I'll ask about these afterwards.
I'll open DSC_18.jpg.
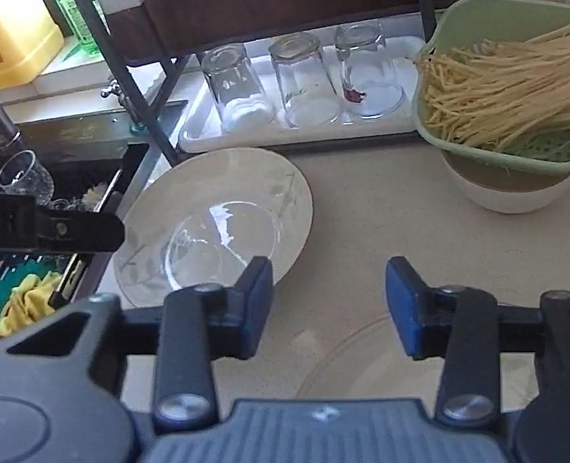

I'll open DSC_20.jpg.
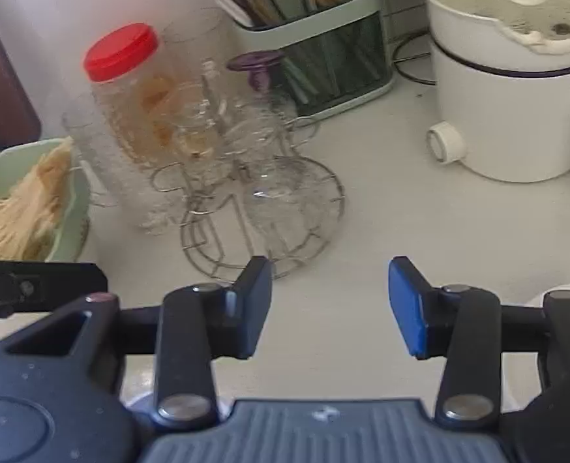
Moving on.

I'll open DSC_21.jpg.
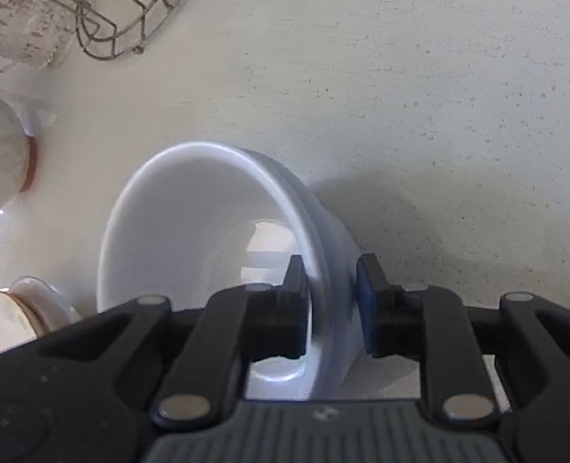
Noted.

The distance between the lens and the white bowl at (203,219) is 7.4 inches.
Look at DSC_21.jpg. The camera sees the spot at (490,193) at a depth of 6.6 inches.
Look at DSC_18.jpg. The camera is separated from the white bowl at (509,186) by 11.7 inches.
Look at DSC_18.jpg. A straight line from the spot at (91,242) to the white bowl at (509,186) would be 10.1 inches long.
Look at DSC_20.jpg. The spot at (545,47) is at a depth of 11.6 inches.
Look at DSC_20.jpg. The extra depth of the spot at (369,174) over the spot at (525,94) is 5.9 inches.
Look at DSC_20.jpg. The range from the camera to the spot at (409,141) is 19.5 inches.
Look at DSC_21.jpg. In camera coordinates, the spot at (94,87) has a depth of 13.2 inches.
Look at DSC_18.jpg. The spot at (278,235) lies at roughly 16.4 inches from the camera.
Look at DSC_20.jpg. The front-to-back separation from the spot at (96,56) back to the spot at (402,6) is 4.2 inches.
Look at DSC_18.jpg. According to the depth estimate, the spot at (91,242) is 8.1 inches from the camera.
